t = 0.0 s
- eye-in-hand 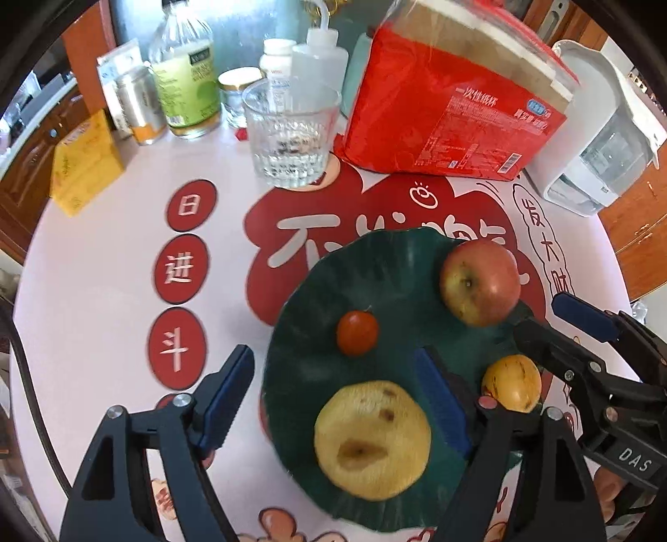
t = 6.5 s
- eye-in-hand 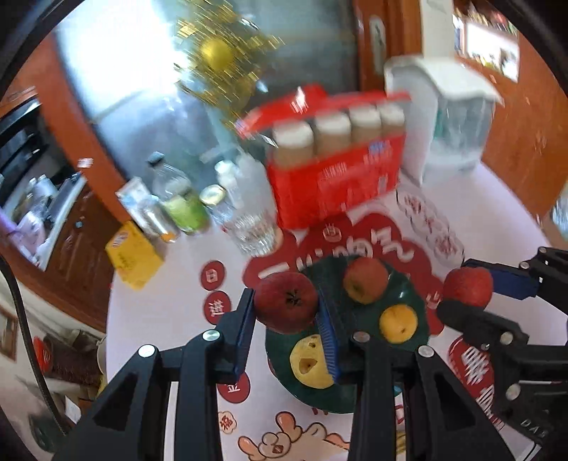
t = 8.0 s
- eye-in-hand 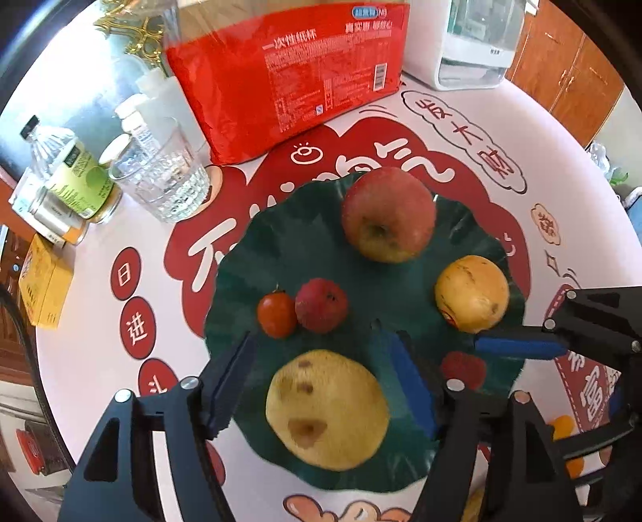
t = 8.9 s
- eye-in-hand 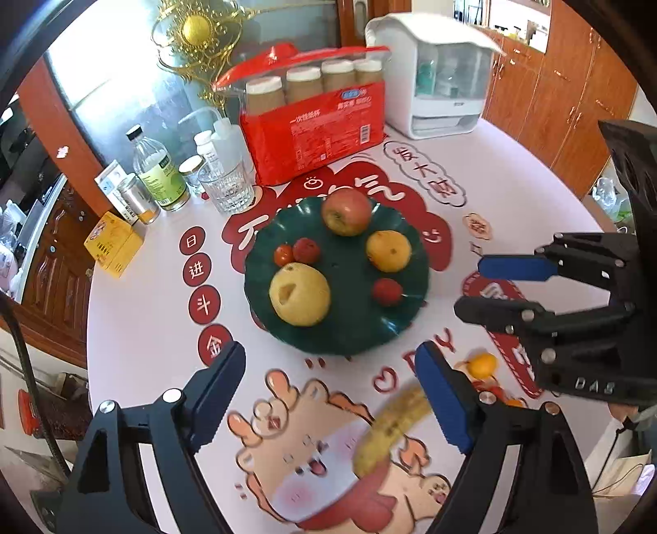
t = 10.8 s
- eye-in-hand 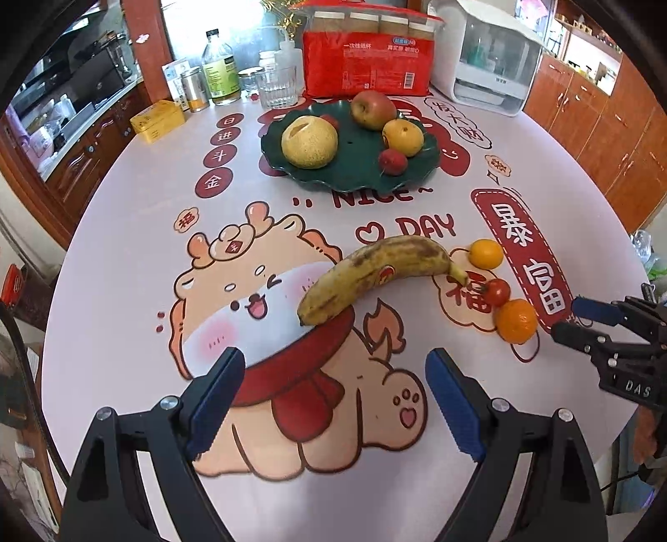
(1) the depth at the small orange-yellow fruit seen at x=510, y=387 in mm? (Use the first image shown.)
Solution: I'd estimate 138 mm.
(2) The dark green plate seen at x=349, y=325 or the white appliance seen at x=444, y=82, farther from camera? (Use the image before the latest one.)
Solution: The white appliance is further.
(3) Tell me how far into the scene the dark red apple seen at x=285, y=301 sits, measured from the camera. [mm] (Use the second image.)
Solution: The camera is 102 mm from the dark red apple seen at x=285, y=301.
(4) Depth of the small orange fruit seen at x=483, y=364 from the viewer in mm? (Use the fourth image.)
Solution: That's 236 mm.
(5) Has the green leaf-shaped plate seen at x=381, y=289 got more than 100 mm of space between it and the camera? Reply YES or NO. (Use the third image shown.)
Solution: YES.
